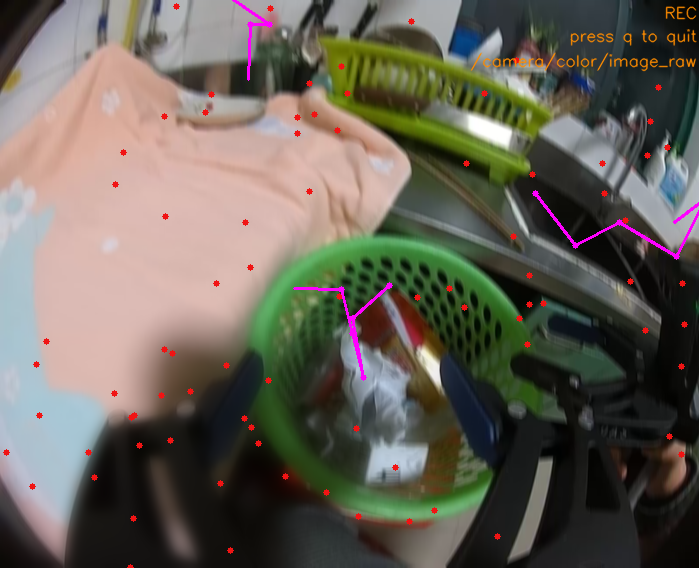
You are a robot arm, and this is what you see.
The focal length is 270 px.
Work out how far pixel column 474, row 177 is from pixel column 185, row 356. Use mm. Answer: 481
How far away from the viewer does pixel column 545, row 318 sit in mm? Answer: 328
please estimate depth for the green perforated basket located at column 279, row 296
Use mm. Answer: 217
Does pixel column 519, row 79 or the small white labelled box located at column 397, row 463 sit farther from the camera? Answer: pixel column 519, row 79
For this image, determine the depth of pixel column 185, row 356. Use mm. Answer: 133
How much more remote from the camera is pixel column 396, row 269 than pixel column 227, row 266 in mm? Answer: 129
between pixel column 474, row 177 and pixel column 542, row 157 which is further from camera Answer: pixel column 542, row 157
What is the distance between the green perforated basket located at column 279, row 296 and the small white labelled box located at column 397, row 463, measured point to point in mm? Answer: 182
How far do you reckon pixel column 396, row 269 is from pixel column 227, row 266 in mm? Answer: 191
